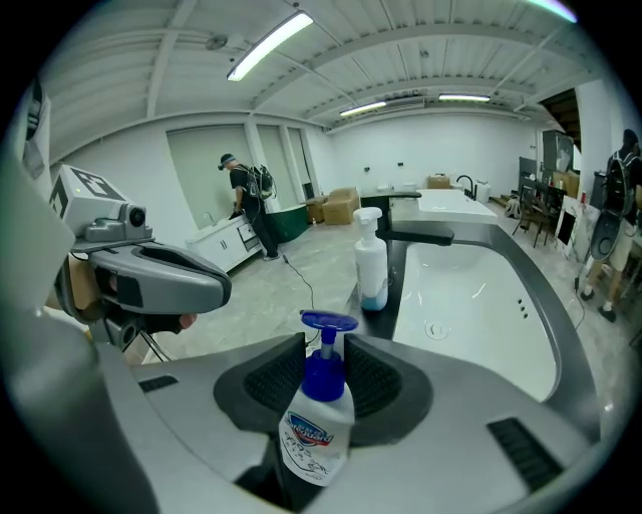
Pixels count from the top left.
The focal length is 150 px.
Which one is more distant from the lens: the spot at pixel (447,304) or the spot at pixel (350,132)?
The spot at pixel (350,132).
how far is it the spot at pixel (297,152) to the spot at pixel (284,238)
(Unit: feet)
Estimated: 8.5ft.
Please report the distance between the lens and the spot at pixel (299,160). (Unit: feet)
It's roughly 12.0ft from the lens.
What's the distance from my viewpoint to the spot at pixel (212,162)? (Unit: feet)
Somewhere near 6.8ft.
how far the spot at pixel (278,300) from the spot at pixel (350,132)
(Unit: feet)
16.9ft or so.
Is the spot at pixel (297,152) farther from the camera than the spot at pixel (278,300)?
yes
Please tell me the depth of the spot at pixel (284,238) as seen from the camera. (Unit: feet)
About 9.5ft from the camera.
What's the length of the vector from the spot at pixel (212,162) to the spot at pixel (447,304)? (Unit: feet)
Around 11.3ft, point to point.
